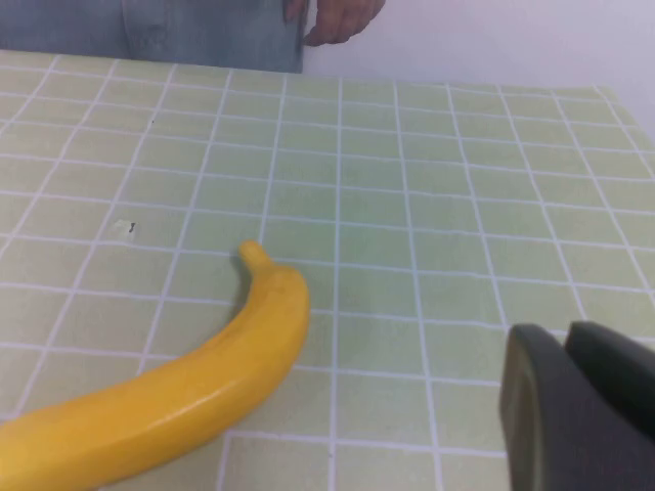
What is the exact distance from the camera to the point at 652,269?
43.5cm

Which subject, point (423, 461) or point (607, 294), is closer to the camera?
point (423, 461)

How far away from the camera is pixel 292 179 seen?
1.549 feet

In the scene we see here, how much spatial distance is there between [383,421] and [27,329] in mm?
192

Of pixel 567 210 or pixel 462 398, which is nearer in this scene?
pixel 462 398

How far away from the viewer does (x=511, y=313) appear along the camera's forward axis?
385mm

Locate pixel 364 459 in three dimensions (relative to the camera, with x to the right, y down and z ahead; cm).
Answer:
(1.9, 9.5, 29.4)

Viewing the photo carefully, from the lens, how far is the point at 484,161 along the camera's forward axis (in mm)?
526

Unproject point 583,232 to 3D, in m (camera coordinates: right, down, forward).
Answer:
(0.190, -0.019, 0.461)

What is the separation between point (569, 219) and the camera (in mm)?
472

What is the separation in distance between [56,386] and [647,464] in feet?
0.958

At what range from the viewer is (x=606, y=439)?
0.077m

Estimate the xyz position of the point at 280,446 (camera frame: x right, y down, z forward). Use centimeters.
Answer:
(-2.1, 8.9, 29.4)

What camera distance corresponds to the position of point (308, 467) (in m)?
0.287

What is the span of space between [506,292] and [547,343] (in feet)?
0.999

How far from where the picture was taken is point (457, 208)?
0.468m

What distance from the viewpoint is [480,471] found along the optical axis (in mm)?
297

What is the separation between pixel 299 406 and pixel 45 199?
0.762 feet

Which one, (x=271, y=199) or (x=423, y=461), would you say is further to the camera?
(x=271, y=199)

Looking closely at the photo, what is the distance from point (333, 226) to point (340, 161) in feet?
0.294

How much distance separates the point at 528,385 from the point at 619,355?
1.5 centimetres
